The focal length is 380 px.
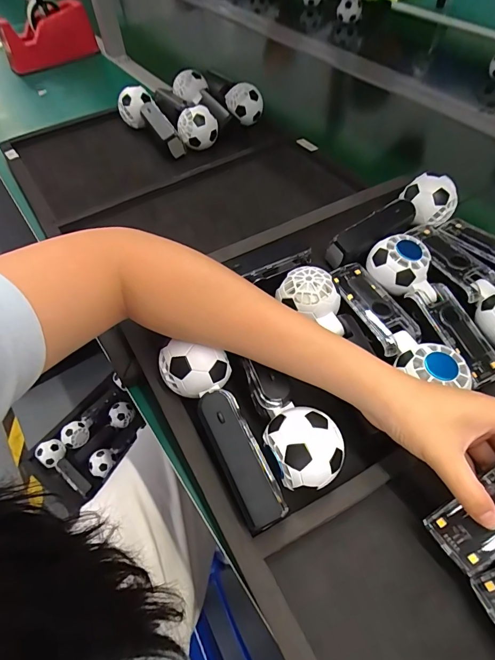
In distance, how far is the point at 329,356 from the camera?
28.6 centimetres

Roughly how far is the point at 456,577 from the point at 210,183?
1.873 ft

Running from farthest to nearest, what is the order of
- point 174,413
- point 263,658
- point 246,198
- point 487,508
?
point 263,658 → point 246,198 → point 174,413 → point 487,508

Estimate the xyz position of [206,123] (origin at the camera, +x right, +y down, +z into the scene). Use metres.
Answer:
(-0.068, -0.339, 0.620)

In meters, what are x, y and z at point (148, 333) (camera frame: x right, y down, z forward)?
(-0.097, 0.004, 0.369)

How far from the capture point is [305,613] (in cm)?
27.3

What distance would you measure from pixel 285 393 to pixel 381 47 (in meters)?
1.541

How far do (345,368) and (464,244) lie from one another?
10.54 inches

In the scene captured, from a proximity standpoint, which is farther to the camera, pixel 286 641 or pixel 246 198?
pixel 246 198

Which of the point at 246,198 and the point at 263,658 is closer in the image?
the point at 246,198

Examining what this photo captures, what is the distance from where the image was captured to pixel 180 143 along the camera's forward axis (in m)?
0.630

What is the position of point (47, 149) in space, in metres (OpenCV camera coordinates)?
(-0.369, -0.333, 0.698)

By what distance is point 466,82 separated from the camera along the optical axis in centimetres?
137.6

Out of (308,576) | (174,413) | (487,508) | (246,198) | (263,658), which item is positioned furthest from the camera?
(263,658)

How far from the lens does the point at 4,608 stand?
0.219 meters

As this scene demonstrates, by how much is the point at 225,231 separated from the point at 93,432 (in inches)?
27.99

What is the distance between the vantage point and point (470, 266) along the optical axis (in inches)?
16.15

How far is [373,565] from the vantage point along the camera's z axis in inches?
11.53

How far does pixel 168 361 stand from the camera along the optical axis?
32.2 cm

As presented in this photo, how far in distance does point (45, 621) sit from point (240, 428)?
17.1 cm

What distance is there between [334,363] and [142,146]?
0.552 m

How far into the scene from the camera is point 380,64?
1420 millimetres

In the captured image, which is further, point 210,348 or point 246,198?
point 246,198
